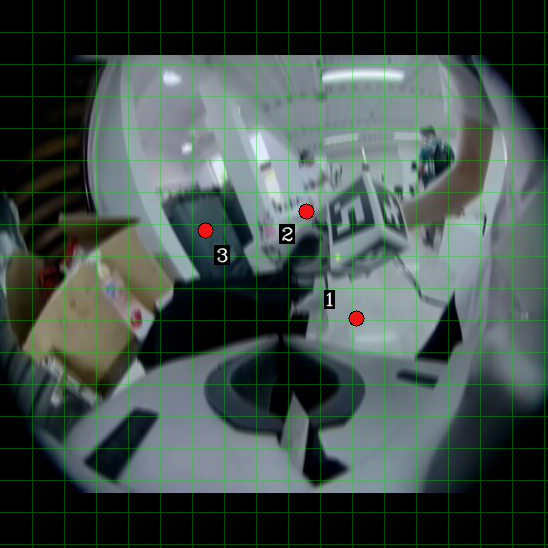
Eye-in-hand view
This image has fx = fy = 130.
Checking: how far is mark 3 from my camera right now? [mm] 901 mm.
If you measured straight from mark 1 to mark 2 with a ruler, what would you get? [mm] They're about 1426 mm apart.
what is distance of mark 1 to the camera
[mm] About 959 mm.
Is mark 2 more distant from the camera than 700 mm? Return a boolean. true
